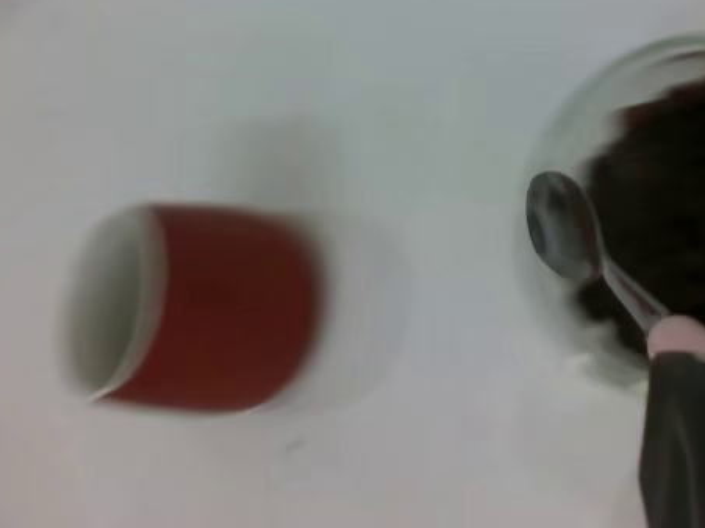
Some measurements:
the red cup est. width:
107 millimetres
